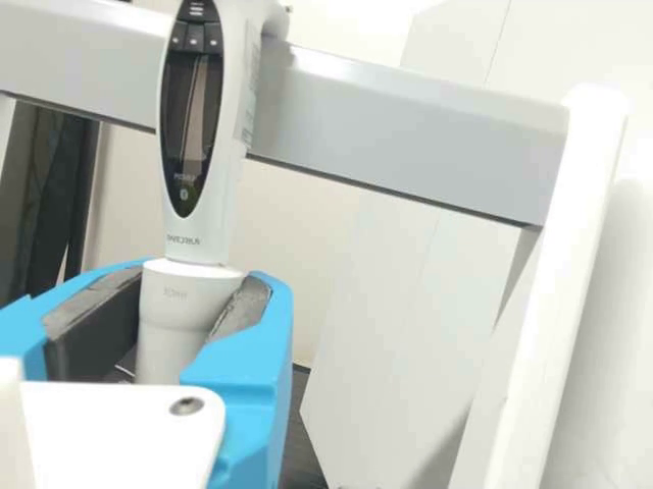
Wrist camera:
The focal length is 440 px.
Check whether the distance from the camera to pixel (344, 268) exceeds 30 in. Answer yes or no.
Answer:
no
Does pixel (542, 299) or pixel (135, 177) sit farther from the camera? Reply in plain English.
Answer:
Of pixel (542, 299) and pixel (135, 177), the one with the larger depth is pixel (135, 177).
checking depth order, pixel (391, 175) or pixel (419, 220) nearer the camera? Reply in plain English.
Answer:
Out of pixel (391, 175) and pixel (419, 220), closest to the camera is pixel (391, 175).
Tell me how far into the scene pixel (580, 91) sits, measured from the camera. Answer in inches. Reply in plain English.
Answer:
The distance between the lens and pixel (580, 91) is 7.1 in.
